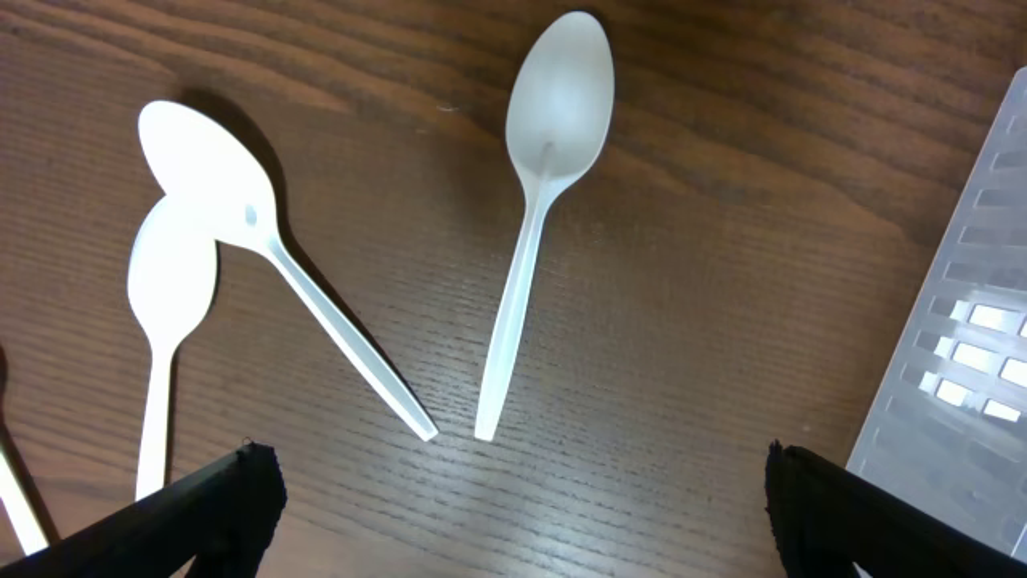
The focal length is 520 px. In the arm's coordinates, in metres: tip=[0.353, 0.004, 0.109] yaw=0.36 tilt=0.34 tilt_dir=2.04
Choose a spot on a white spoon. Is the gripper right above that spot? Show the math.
White spoon: pixel (172, 265)
Spot straight below the gripper: (526, 337)
Error right in the image ≈ -0.149 m
Error up in the image ≈ 0.027 m
Image right, in the arm's axes = (cos(yaw), sin(yaw)) = (cos(0.36), sin(0.36)) = (0.936, 0.352)
Image up, in the arm's axes = (-sin(yaw), cos(yaw)) = (-0.352, 0.936)
Move = error right × image right + error up × image up = -0.149 × (0.936, 0.352) + 0.027 × (-0.352, 0.936) = (-0.149, -0.027) m
Target = tip + move = (0.353, 0.004) + (-0.149, -0.027) = (0.204, -0.023) m
Distance to move = √((-0.149)² + (-0.027)²) = 0.151 m
Lined up (within 0.02 m)? 0.151 ≥ 0.02, so no
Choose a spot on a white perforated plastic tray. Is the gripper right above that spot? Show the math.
White perforated plastic tray: pixel (939, 450)
Spot straight below the gripper: (526, 337)
Error right in the image ≈ 0.141 m
Error up in the image ≈ -0.028 m
Image right, in the arm's axes = (cos(yaw), sin(yaw)) = (cos(0.36), sin(0.36)) = (0.936, 0.352)
Image up, in the arm's axes = (-sin(yaw), cos(yaw)) = (-0.352, 0.936)
Move = error right × image right + error up × image up = 0.141 × (0.936, 0.352) + (-0.028) × (-0.352, 0.936) = (0.142, 0.023) m
Target = tip + move = (0.353, 0.004) + (0.142, 0.023) = (0.495, 0.027) m
Distance to move = √(0.142² + 0.023²) = 0.144 m
Lined up (within 0.02 m)? 0.144 ≥ 0.02, so no
